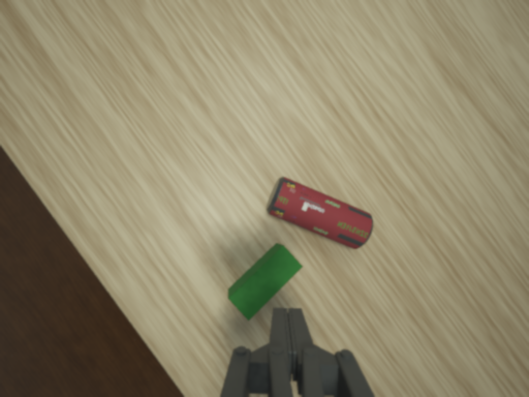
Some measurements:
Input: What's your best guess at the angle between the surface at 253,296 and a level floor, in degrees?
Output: 0°
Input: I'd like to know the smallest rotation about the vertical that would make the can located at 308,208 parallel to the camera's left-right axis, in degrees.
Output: 22°
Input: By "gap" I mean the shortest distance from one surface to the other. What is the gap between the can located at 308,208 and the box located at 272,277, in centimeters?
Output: 3 centimeters
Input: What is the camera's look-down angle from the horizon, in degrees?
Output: 80°
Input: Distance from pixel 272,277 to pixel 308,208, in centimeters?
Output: 9 centimeters
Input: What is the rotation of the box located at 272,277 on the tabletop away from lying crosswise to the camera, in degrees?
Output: 43°
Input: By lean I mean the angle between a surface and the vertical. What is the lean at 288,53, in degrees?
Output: 90°
